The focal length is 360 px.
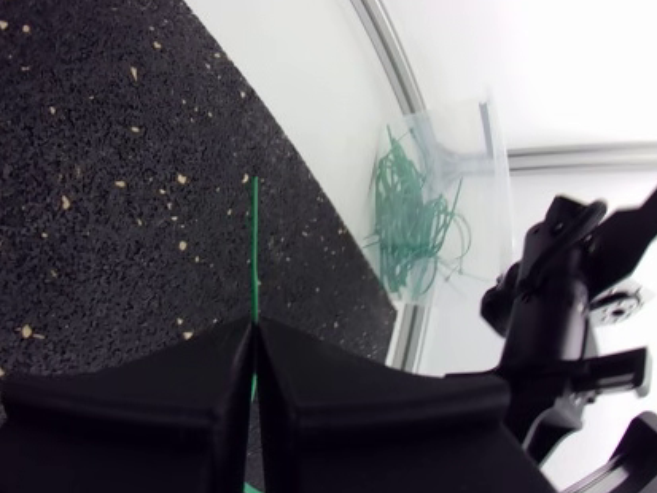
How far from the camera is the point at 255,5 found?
25.0 cm

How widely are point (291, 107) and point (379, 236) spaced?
7.49 inches

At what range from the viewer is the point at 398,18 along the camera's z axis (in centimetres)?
50.5

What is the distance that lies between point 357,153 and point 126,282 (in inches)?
12.85

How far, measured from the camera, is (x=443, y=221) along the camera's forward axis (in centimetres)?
37.6

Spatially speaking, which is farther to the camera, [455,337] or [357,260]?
[455,337]

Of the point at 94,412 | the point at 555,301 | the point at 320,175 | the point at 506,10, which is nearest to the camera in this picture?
the point at 94,412

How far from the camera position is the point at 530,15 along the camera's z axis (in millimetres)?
425

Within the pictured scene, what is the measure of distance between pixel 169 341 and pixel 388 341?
372mm

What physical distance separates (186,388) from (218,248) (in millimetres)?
167

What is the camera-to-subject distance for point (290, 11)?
0.981 feet

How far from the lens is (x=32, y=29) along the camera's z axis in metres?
0.096

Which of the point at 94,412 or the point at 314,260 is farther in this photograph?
the point at 314,260

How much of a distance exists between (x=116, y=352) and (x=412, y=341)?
1.649 feet

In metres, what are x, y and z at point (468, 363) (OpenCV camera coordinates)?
(0.240, 0.193, 0.552)

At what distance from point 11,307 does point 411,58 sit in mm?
649

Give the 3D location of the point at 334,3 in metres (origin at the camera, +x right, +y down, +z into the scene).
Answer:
(0.023, -0.317, 0.401)

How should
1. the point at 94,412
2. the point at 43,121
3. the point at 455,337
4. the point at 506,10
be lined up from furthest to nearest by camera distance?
the point at 455,337
the point at 506,10
the point at 43,121
the point at 94,412

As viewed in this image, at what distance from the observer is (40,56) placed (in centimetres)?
10.2

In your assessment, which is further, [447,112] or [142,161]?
[447,112]

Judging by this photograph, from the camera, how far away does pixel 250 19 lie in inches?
9.61

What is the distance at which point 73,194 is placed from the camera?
0.411 ft

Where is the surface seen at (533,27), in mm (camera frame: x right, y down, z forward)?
(359, -341, 443)
